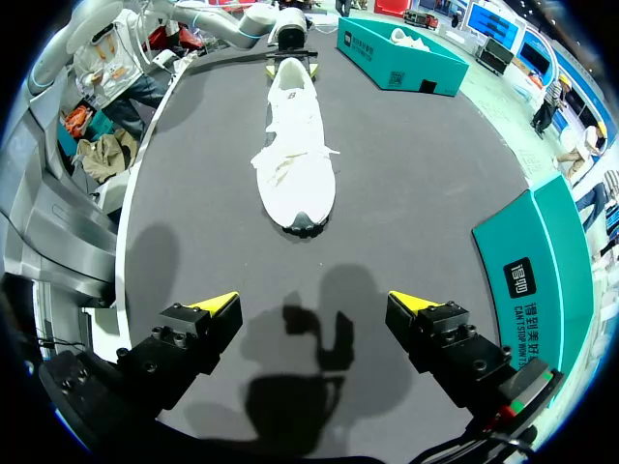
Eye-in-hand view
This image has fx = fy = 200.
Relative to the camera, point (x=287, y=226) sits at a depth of 23.2 cm.
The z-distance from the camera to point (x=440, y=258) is 25.8 cm.
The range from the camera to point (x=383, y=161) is 32.6 cm.
